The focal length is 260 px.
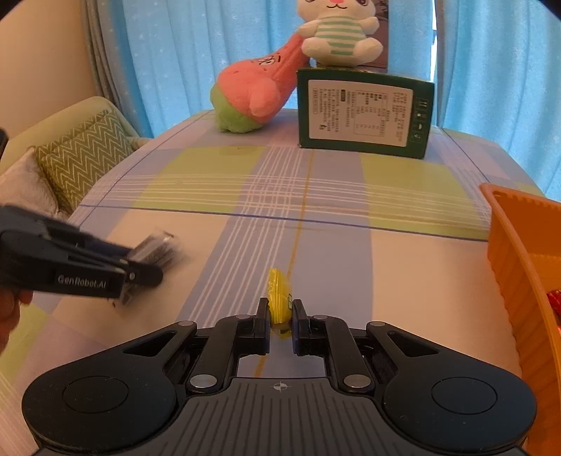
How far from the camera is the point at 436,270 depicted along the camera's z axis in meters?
0.206

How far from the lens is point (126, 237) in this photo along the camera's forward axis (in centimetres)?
26.5

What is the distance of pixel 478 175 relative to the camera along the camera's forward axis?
325 millimetres

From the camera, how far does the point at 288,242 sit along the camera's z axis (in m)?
0.244

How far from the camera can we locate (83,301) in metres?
0.201

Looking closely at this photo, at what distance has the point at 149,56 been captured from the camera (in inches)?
32.58

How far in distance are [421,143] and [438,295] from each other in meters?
0.260

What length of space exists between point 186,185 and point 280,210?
0.142 meters

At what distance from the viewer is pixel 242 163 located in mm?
362

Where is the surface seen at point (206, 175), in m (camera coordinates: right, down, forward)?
(-0.099, -0.092, 0.344)

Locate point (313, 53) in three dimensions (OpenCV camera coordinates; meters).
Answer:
(0.048, -0.264, 0.297)

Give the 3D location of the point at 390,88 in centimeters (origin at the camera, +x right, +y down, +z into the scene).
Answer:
(15.5, -21.5, 29.7)

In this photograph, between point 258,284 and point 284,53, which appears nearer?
point 258,284

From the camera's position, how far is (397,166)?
1.110 feet

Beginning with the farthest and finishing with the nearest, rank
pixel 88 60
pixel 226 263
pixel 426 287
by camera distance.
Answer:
pixel 88 60 > pixel 226 263 > pixel 426 287

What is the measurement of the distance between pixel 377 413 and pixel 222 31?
0.918m

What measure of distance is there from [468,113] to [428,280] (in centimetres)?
60.6

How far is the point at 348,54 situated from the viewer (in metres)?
0.297

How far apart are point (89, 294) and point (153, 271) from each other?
8.1cm

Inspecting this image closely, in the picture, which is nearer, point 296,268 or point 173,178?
point 296,268

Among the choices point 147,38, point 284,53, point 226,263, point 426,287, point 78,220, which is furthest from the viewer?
point 147,38

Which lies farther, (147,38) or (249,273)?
(147,38)

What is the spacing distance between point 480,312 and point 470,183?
230 mm
